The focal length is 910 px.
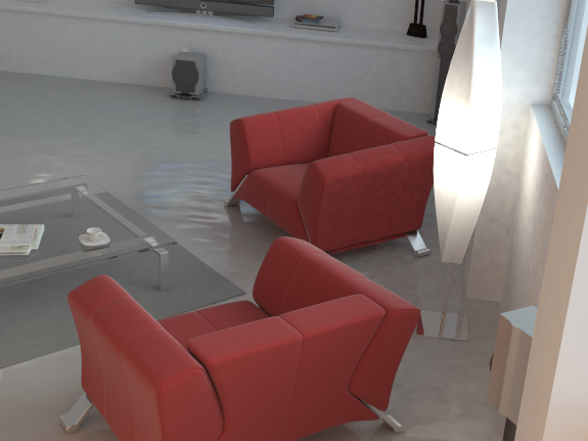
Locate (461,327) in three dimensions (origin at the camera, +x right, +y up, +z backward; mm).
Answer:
(919, -590, -4915)

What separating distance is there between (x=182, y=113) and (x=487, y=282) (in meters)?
3.92

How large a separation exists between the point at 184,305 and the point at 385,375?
158cm

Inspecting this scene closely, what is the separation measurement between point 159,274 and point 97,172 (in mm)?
1898

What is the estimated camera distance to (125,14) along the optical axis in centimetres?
877

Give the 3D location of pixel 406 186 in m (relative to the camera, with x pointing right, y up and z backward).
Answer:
(0.69, 0.21, -5.56)

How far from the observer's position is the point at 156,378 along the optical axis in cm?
316

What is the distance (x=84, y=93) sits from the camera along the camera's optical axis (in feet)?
28.2

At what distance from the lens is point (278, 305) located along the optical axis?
13.6ft

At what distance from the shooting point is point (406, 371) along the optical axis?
14.8ft

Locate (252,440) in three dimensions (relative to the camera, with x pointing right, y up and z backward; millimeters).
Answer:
(-161, -858, -3565)

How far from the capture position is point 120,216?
5.38 meters

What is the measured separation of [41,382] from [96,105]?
4351 millimetres

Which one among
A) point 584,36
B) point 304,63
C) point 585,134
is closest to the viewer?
point 585,134

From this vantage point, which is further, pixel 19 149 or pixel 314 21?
pixel 314 21

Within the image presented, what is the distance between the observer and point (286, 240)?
425 cm

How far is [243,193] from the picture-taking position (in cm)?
600

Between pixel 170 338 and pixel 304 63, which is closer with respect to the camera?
pixel 170 338

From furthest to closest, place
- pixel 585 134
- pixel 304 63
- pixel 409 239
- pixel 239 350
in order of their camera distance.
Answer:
pixel 304 63
pixel 409 239
pixel 239 350
pixel 585 134

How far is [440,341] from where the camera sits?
479 cm

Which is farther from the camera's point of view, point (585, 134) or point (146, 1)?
point (146, 1)

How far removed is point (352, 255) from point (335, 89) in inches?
131

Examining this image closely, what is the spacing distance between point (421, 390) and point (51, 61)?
5.99m
